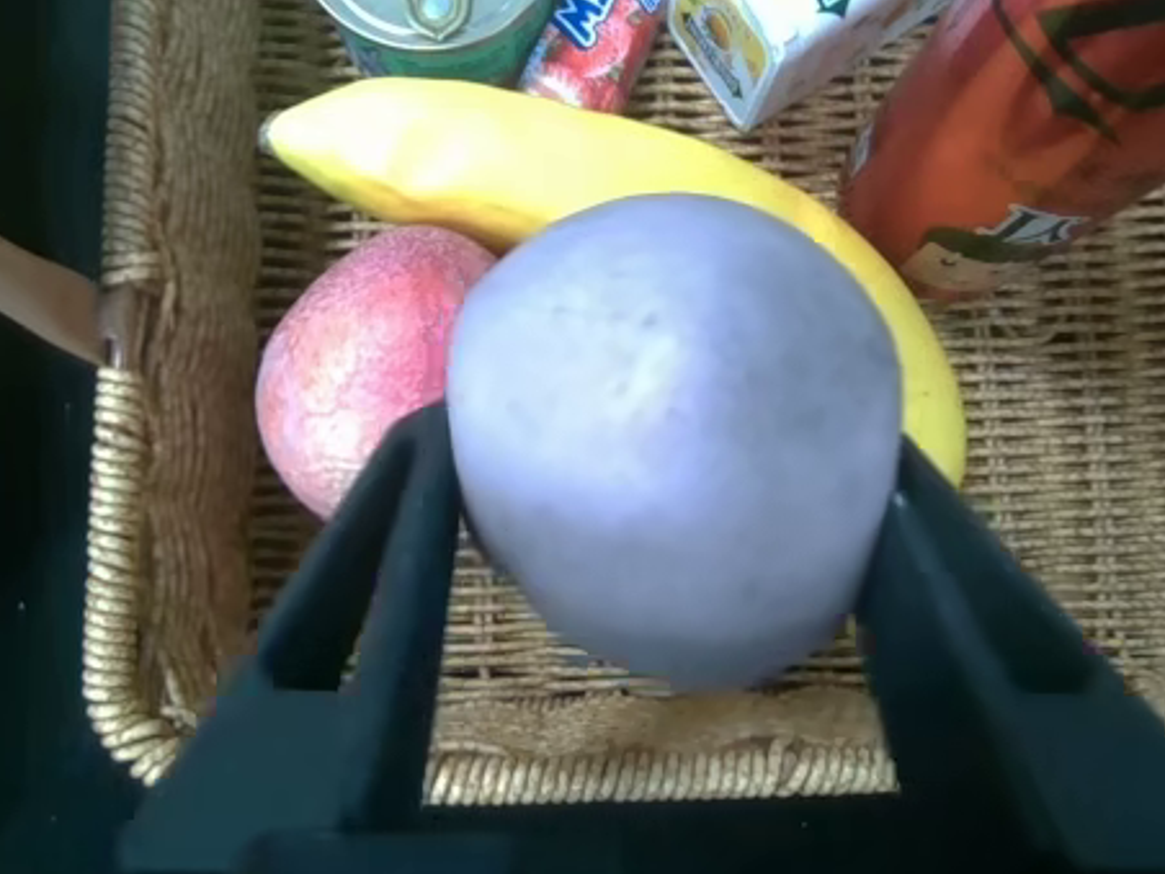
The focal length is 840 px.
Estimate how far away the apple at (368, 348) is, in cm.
18.0
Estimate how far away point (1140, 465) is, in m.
0.234
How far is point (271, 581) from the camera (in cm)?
22.3
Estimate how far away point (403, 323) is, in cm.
16.6
